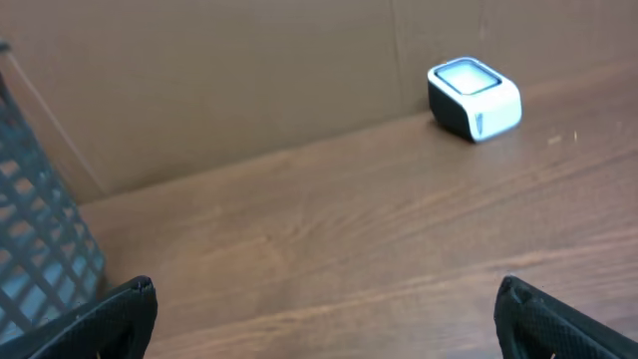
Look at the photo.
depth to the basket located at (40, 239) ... 0.279 m
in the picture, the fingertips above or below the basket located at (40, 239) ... below
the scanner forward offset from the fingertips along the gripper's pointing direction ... 0.380 m
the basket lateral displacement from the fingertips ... 0.243 m left
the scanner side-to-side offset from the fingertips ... 0.214 m right
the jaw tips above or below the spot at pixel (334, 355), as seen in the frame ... above
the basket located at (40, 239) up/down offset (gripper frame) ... 0.097 m down
